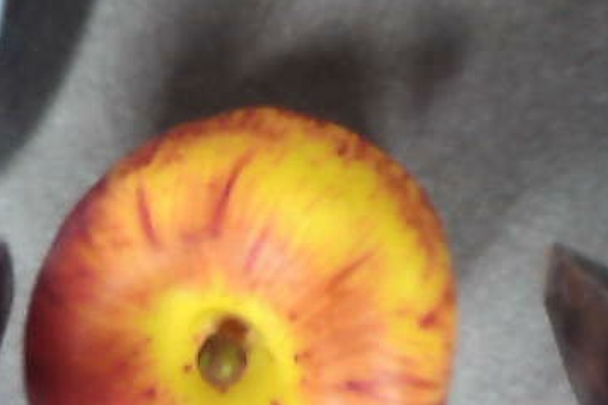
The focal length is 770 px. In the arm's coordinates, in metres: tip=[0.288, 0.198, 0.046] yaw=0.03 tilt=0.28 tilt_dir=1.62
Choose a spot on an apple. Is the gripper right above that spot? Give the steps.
Apple: at (245, 308)
Spot straight below the gripper: (282, 266)
Offset right in the image ≈ -0.005 m
Offset up in the image ≈ 0.001 m
Image right, in the arm's axes = (cos(yaw), sin(yaw)) = (cos(0.03), sin(0.03)) = (1.000, 0.030)
Image up, in the arm's axes = (-sin(yaw), cos(yaw)) = (-0.030, 1.000)
Move = offset right × image right + offset up × image up = -0.005 × (1.000, 0.030) + 0.001 × (-0.030, 1.000) = (-0.005, 0.001) m
New position = tip + move = (0.288, 0.198) + (-0.005, 0.001) = (0.283, 0.199) m
Length of the move = √((-0.005)² + 0.001²) = 0.005 m
Lined up (within 0.02 m)? 0.005 < 0.02, so yes
